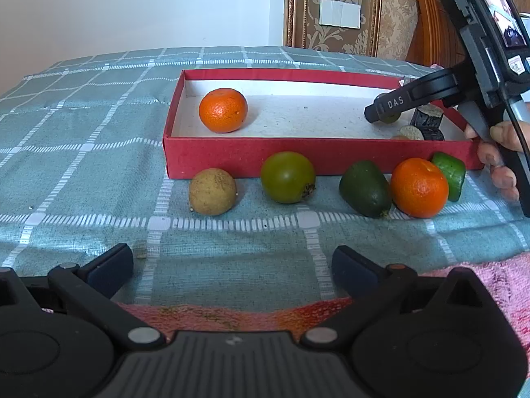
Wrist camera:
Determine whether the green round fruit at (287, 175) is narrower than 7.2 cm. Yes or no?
yes
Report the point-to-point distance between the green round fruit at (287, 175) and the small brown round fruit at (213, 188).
approximately 4.5 cm
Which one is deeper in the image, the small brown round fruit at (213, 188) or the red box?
the red box
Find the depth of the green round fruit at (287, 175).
approximately 18.0 cm
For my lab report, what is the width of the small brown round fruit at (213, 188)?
approximately 2.8 cm
